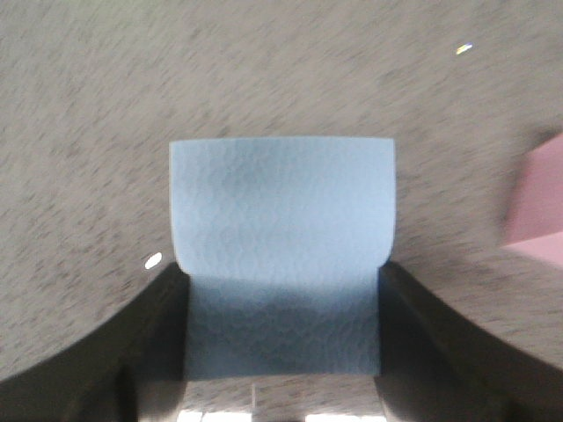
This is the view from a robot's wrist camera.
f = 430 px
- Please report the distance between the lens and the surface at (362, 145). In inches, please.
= 4.2
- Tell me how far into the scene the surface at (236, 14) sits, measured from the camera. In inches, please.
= 11.2
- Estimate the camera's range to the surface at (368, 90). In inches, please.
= 10.7
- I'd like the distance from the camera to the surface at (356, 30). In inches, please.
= 11.1
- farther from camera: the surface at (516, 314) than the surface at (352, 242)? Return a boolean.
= true
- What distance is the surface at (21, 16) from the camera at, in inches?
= 11.2
